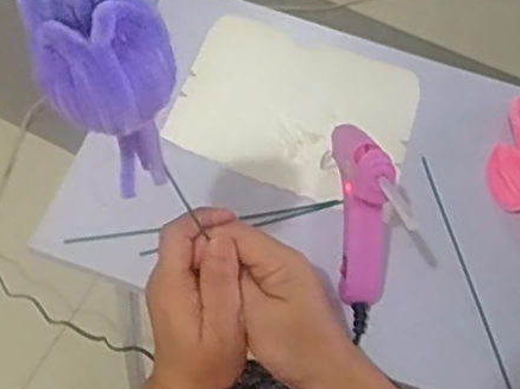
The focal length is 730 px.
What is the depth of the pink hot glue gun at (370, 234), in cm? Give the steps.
Endpoints: (347, 123), (359, 343)
Actual size ≈ 14.3 cm
Size in pixels = √((359 − 347)² + (343 − 123)²) = 220 px
Distance from the camera = focal length × actual size / size in pixels = 730 × 14.3 / 220 = 47.5 cm
